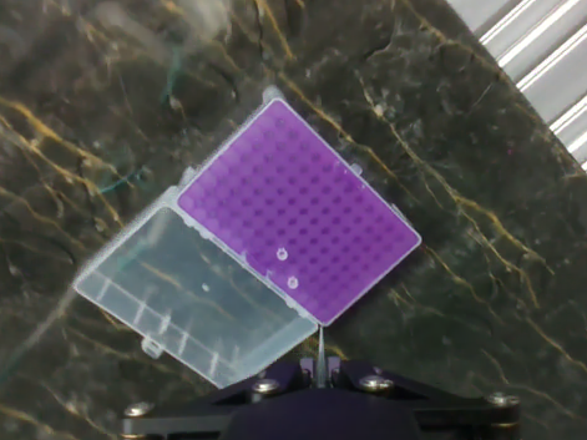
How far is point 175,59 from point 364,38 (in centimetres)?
10.7

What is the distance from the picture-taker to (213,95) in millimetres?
324

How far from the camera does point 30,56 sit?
30.8 cm

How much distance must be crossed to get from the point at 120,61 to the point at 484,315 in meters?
0.294

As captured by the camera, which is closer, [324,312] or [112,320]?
[324,312]

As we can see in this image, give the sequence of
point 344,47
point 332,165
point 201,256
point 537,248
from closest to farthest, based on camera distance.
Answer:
point 332,165 → point 344,47 → point 201,256 → point 537,248

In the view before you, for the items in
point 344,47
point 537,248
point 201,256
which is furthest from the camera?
point 537,248

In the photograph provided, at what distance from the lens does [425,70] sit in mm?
329

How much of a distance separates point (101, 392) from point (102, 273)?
98mm

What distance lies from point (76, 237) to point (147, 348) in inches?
3.14

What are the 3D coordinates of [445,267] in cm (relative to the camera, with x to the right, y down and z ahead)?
(10.5, 3.3, 38.4)

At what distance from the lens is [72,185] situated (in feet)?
1.105

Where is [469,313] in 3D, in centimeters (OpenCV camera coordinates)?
(12.7, 6.8, 40.1)

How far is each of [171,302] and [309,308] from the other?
96mm

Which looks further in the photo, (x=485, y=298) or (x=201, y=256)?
(x=485, y=298)

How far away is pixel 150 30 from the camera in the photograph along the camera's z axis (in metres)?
0.308

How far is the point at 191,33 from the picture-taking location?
1.017 ft

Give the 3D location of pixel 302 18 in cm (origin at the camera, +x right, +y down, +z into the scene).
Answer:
(0.5, -11.2, 31.2)

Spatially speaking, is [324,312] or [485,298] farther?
[485,298]

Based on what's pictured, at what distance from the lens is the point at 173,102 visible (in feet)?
1.061

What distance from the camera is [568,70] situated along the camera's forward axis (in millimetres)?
338

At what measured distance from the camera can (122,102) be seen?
0.321m

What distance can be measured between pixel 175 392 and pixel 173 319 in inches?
2.38
